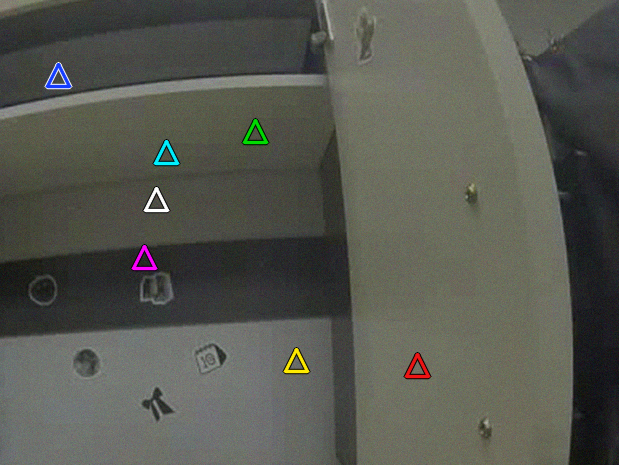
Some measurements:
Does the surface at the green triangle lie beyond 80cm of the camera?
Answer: no
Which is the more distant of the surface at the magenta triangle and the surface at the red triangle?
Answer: surface at the magenta triangle
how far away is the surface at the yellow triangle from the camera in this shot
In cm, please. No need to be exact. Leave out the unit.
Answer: 65
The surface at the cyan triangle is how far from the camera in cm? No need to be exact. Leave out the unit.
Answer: 61
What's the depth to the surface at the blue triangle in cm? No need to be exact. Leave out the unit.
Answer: 65
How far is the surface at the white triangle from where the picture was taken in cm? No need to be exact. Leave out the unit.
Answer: 69
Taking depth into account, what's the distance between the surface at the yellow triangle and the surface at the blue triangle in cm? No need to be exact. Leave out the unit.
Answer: 58
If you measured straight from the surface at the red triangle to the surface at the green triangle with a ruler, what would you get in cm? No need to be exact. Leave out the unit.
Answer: 41
